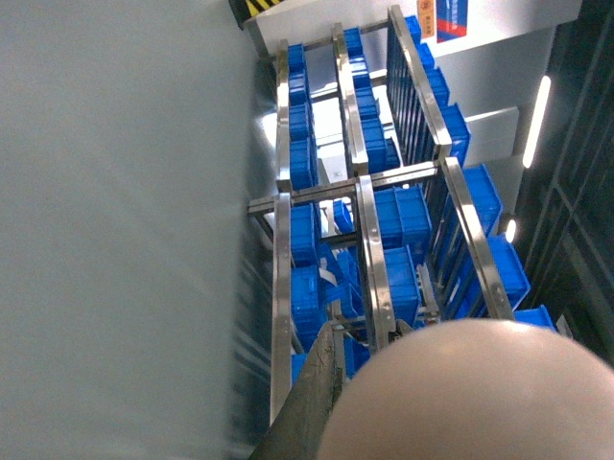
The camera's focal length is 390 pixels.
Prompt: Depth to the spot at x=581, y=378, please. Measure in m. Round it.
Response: 0.07

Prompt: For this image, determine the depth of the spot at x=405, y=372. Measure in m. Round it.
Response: 0.08

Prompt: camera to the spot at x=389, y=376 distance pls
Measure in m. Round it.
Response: 0.08

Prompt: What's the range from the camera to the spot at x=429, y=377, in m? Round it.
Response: 0.07

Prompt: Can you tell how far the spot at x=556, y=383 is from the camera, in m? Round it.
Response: 0.07

